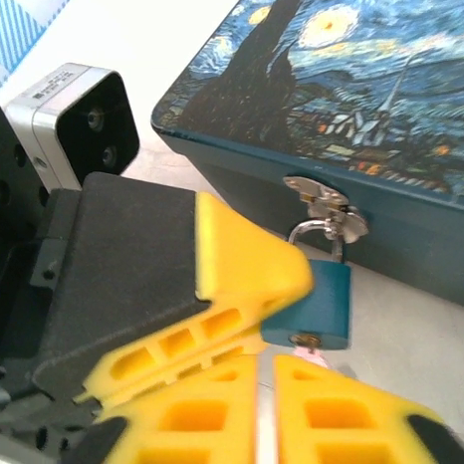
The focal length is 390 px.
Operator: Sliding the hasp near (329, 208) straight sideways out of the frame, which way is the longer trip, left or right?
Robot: left
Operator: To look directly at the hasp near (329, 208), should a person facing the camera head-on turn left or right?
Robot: left
